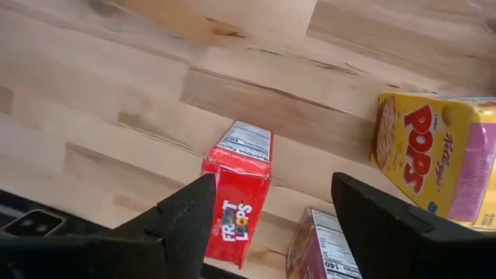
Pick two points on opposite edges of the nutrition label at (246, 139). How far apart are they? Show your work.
True size ≈ 3.5 cm
Edge pixels: (226, 133), (269, 147)
Size in pixels = √((269 − 226)² + (147 − 133)²) = 45 px
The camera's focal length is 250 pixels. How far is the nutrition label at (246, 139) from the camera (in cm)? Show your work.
Depth = focal length × true size / size in pixels = 250 × 3.5 / 45 = 19.4 cm
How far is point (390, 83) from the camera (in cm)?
23.8
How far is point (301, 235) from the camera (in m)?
0.261
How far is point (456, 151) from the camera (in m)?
0.137
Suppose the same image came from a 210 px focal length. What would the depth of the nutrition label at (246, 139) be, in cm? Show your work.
Depth = focal length × true size / size in pixels = 210 × 3.5 / 45 = 16.3 cm
